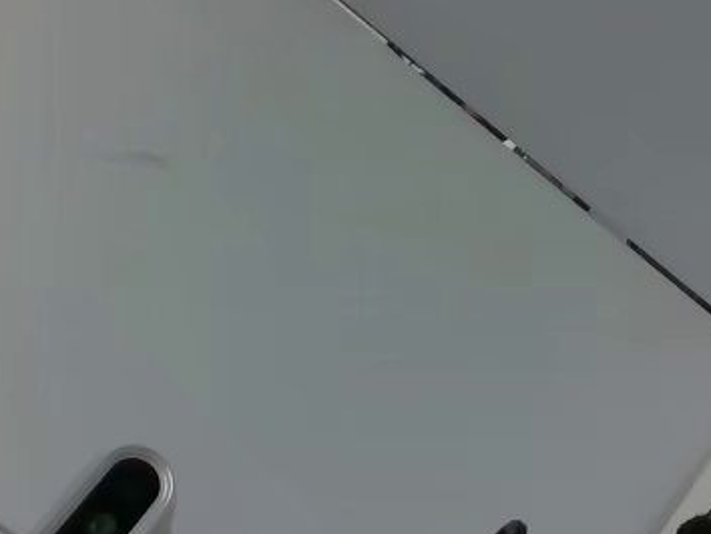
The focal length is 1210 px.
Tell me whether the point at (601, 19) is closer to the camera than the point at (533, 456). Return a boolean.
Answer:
true
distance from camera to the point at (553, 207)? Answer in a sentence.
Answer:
The photo places the point at (553, 207) at a depth of 83.9 centimeters.
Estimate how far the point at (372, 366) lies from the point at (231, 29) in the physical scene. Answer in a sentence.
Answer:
The direct distance between the point at (231, 29) and the point at (372, 366) works out to 24.5 centimeters.
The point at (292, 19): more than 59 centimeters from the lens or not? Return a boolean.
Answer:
true
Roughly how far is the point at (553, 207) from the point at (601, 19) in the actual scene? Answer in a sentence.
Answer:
The actual distance between the point at (553, 207) and the point at (601, 19) is close to 22.0 centimeters.
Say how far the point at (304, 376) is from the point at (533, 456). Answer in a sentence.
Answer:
The point at (533, 456) lies at a distance from the point at (304, 376) of about 16.4 centimeters.
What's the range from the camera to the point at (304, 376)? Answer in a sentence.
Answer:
Looking through the camera, the point at (304, 376) is about 80.1 centimeters away.
